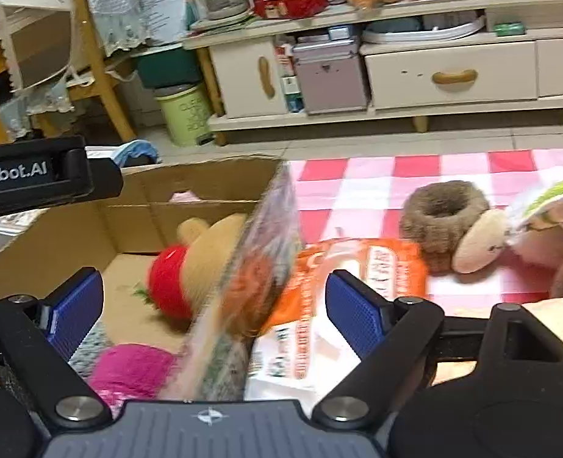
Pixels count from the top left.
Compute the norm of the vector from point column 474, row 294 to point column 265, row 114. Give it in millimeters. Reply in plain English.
Point column 474, row 294 and point column 265, row 114 sit about 1288 millimeters from each other.
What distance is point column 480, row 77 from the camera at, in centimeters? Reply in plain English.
The camera is separated from point column 480, row 77 by 116.7 centimeters.
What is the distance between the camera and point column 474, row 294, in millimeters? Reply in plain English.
Point column 474, row 294 sits 318 millimeters from the camera.
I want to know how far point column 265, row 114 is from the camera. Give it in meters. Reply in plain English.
From where the picture was taken, point column 265, row 114 is about 1.515 meters away.
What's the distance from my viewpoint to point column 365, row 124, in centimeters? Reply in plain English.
The depth of point column 365, row 124 is 149.1 centimeters.
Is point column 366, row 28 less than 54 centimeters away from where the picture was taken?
nope
